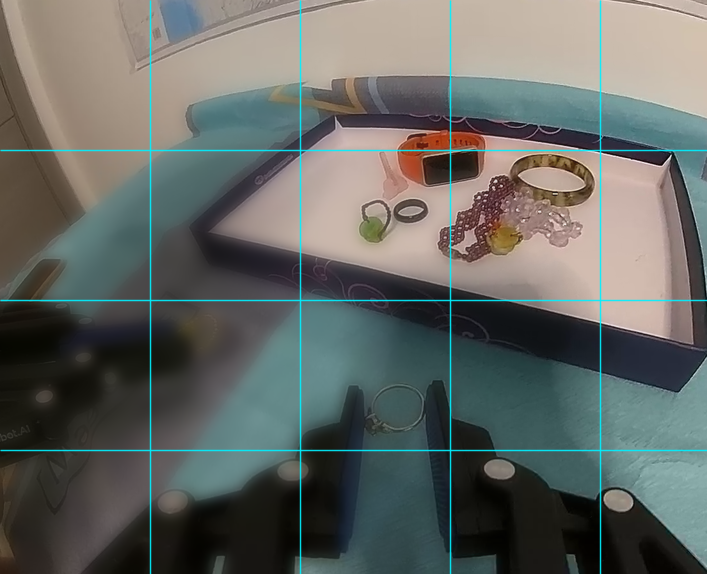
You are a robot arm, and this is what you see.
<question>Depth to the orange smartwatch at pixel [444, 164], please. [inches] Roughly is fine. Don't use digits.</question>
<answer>Ten inches.</answer>
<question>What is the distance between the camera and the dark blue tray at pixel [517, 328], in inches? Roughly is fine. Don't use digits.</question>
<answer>Six inches.</answer>
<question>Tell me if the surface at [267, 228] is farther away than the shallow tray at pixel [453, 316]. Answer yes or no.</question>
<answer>Yes.</answer>
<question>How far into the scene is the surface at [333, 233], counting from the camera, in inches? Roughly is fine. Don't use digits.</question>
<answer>Ten inches.</answer>
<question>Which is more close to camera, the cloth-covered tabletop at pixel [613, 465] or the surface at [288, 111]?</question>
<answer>The cloth-covered tabletop at pixel [613, 465].</answer>
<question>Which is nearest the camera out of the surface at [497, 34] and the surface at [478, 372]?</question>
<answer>The surface at [478, 372].</answer>
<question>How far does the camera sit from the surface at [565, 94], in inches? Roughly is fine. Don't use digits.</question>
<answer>Eleven inches.</answer>
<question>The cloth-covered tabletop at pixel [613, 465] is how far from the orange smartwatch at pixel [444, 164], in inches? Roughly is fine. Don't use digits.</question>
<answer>Eight inches.</answer>
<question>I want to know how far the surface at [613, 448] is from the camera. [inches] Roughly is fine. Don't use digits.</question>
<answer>Five inches.</answer>
